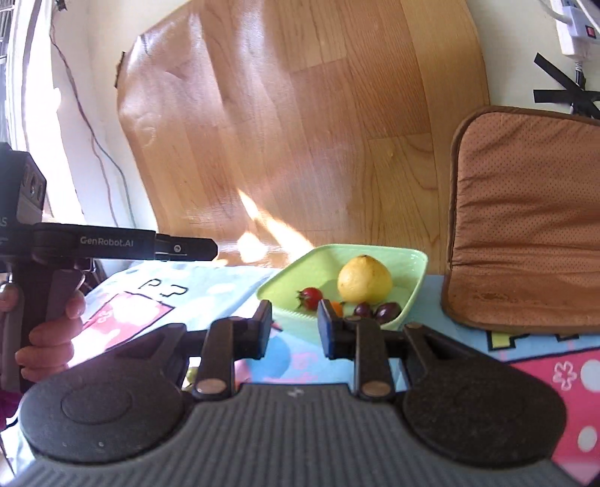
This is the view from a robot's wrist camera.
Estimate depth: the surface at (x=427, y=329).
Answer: 3.2 inches
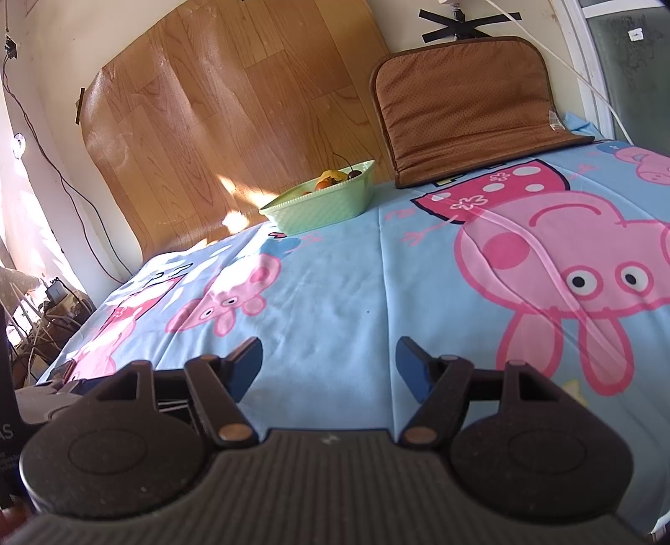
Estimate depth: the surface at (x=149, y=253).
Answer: 29.8 inches
